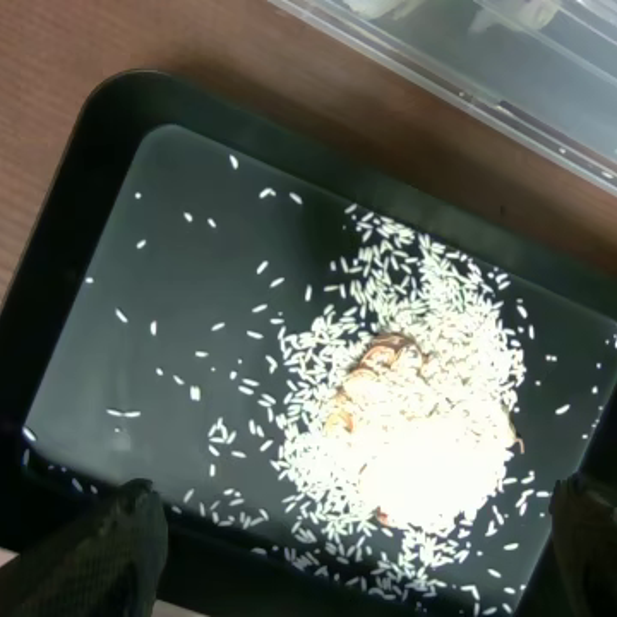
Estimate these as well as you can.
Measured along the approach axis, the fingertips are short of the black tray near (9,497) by 103 millimetres.
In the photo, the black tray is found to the left of the gripper.
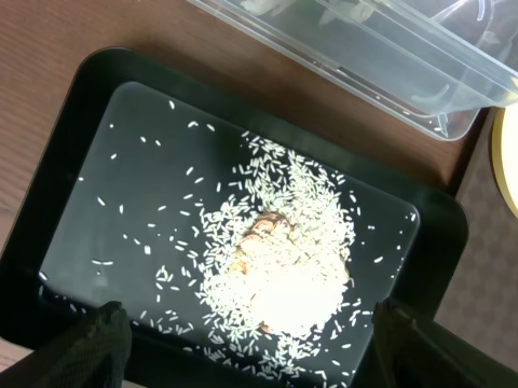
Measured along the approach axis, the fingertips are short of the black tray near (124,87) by 176 millimetres.
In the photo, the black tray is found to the left of the gripper.
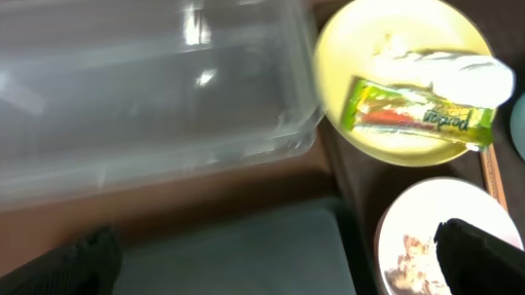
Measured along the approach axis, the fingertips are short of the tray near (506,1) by 331 millimetres.
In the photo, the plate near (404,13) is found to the right of the gripper.
